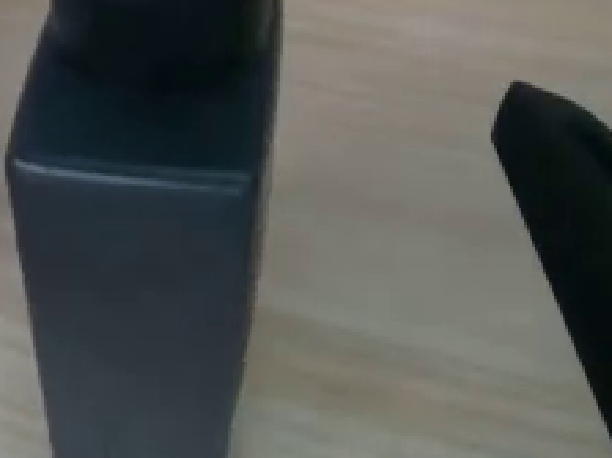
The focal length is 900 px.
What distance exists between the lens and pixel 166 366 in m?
0.141

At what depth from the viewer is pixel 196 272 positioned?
12.2 centimetres

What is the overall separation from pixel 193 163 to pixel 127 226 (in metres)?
0.013

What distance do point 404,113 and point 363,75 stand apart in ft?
0.066

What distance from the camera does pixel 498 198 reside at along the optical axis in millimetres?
257

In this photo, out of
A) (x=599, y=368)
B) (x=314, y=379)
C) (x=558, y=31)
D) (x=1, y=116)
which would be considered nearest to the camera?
(x=599, y=368)

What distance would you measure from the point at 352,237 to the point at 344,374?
0.134 ft

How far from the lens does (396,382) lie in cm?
21.7

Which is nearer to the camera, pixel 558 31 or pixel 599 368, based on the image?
pixel 599 368

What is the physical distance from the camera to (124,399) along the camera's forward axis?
15.0 centimetres

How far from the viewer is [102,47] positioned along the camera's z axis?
0.365 feet

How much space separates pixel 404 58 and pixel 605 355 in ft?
0.646

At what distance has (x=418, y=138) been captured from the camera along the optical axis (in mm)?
269

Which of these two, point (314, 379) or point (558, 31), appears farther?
point (558, 31)

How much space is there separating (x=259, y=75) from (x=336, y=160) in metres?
0.140

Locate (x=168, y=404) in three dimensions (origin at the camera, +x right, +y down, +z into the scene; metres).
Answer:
(-0.023, 0.029, 0.150)

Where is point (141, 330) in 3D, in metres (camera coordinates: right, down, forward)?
(-0.025, 0.015, 0.133)

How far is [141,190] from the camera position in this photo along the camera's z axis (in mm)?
111

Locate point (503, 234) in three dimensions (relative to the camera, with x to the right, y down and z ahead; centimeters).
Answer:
(4.8, 0.1, 24.9)

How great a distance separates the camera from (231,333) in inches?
5.27

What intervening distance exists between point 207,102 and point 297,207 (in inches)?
5.18

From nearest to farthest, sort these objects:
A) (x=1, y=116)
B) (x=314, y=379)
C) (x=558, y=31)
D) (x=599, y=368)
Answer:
(x=599, y=368) < (x=314, y=379) < (x=1, y=116) < (x=558, y=31)

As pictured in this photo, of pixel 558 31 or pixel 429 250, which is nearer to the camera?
pixel 429 250
